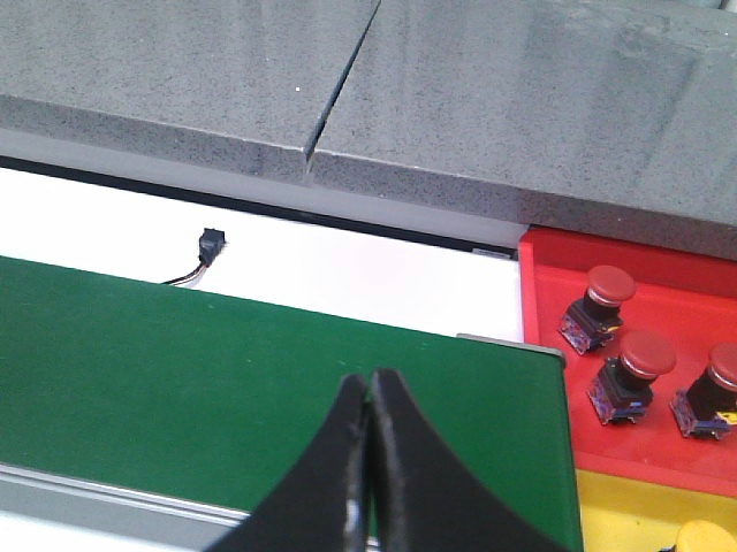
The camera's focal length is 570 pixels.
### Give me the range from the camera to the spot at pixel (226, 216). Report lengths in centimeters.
59.0

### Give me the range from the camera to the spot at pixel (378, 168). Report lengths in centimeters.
52.4

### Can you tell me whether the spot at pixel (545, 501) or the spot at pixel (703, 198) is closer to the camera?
spot at pixel (545, 501)

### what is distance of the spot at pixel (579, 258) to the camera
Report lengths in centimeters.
56.0

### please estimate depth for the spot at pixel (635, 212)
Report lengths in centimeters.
50.7

